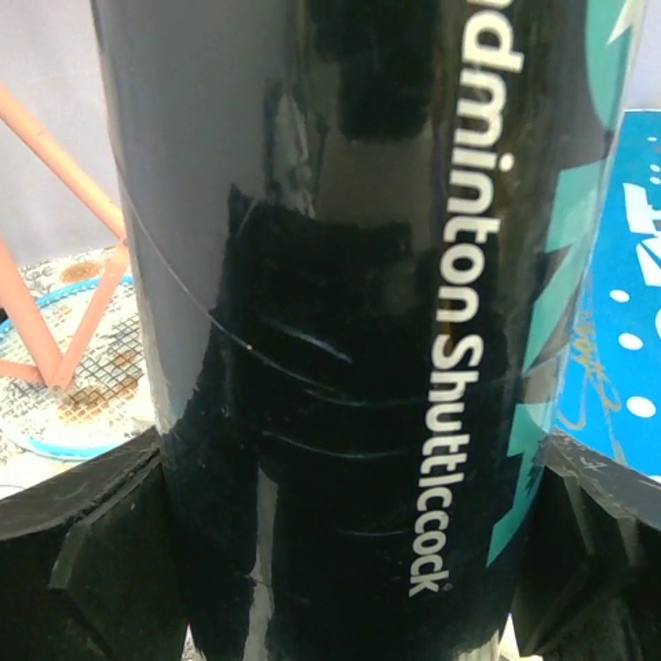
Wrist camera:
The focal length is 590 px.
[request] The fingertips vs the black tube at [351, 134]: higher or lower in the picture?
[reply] Lower
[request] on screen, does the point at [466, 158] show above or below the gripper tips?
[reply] Above
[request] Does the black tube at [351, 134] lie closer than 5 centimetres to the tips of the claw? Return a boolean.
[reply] False
